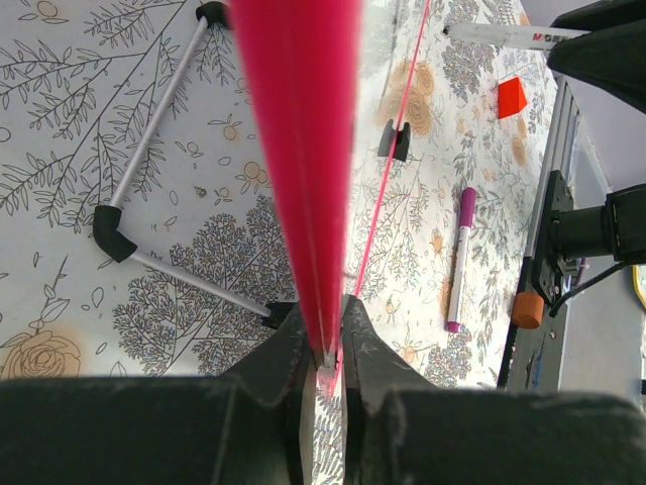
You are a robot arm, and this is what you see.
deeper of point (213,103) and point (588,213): point (588,213)
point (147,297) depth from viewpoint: 8.0 inches
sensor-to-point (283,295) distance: 10.0 inches
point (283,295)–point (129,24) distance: 6.3 inches
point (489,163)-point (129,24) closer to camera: point (129,24)
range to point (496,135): 19.4 inches
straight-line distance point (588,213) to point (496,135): 6.1 inches
